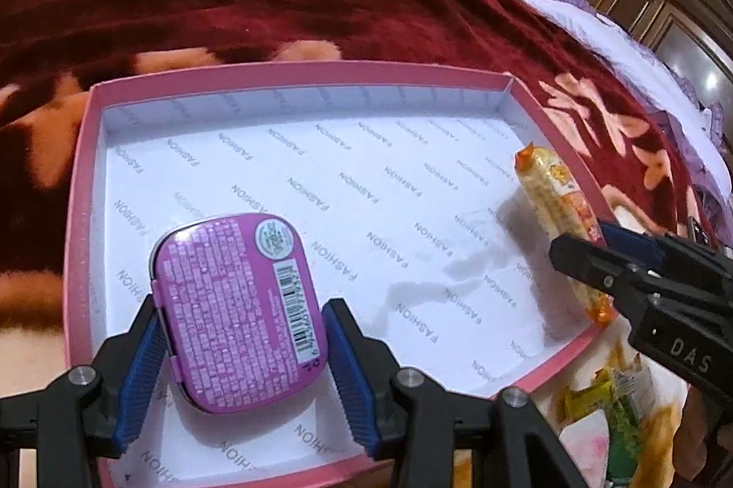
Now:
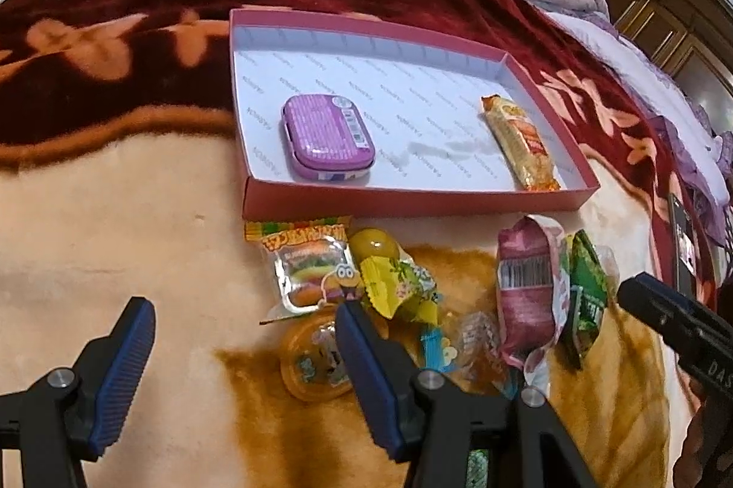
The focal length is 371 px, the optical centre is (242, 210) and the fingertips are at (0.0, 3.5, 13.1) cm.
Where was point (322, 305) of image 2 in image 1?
out of view
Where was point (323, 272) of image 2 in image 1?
out of view
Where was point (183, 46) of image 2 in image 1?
[41, 149]
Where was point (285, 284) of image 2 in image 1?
out of view
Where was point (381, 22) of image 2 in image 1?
[334, 59]
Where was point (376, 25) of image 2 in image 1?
[325, 67]
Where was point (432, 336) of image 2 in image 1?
out of view
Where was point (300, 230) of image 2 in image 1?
out of view
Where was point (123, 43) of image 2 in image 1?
out of view
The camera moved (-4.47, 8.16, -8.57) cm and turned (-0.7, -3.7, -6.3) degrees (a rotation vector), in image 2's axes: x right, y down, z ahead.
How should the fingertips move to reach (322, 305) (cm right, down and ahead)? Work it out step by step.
In image 1: out of view, so can't triangulate
Estimated depth ≈ 14.0 cm
Right of the camera ≈ 3.2 cm
Down from the camera ≈ 3.7 cm
From the fingertips = (right, down, depth) − fingertips = (3.2, 3.7, 14.0) − (0.0, 3.5, 13.1) = (3.2, 0.2, 0.9) cm
Between the fingers? maybe
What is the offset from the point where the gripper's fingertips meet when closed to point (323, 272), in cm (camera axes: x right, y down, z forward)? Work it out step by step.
In image 1: out of view, so can't triangulate
Estimated depth ≈ 14.8 cm
Right of the camera = (x − centre x) × depth ÷ focal length = (323 − 242) × 14.8 ÷ 371 = 3.2 cm
Down from the camera = (y − centre y) × depth ÷ focal length = (272 − 210) × 14.8 ÷ 371 = 2.5 cm
From the fingertips = (right, down, depth) − fingertips = (3.2, 2.5, 14.8) − (0.0, 3.5, 13.1) = (3.2, -1.0, 1.7) cm
Between the fingers? no
